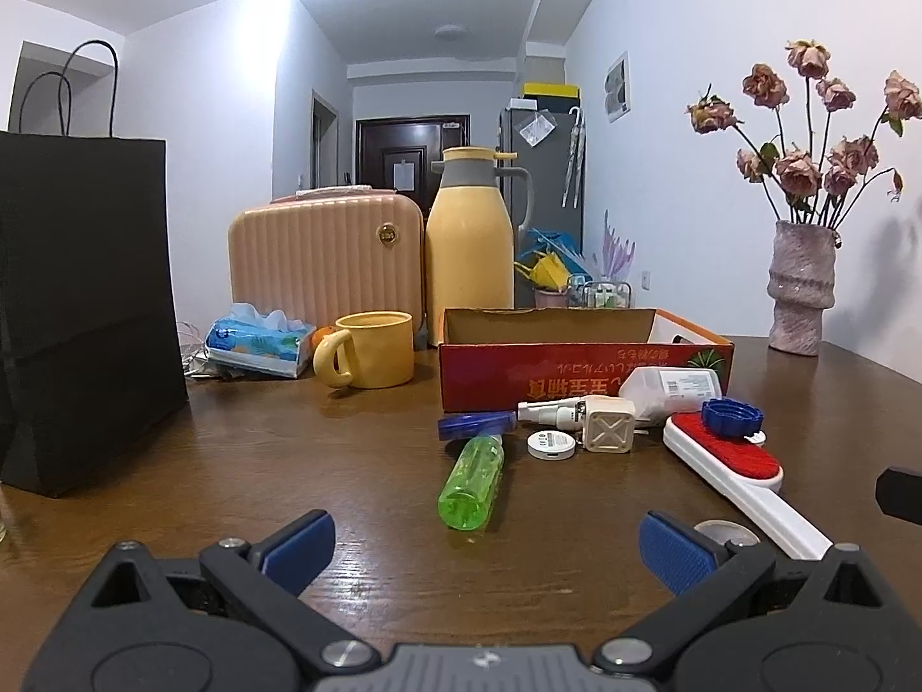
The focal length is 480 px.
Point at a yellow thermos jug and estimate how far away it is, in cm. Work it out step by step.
Pixel: (470, 241)
Endpoints: (426, 243), (514, 252)
Size in pixels = √((514 − 426)² + (252 − 243)²) = 88 px
Actual size ≈ 13.5 cm
Distance from the camera = focal length × actual size ÷ size in pixels = 480 × 13.5 ÷ 88 = 73.6 cm
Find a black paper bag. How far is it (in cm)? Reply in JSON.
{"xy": [79, 354], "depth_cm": 32.3}
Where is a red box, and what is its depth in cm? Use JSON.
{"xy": [502, 360], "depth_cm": 47.1}
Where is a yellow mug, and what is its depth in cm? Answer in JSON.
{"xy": [371, 346], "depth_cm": 54.0}
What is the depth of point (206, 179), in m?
2.399
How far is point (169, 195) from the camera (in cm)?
239.7
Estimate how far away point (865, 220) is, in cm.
70.9
